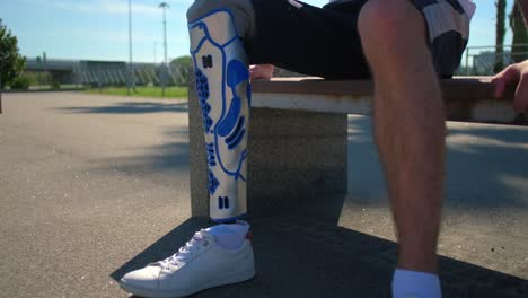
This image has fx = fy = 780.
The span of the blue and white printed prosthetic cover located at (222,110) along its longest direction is 0.40 m.
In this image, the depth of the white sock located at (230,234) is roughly 1.49 m.
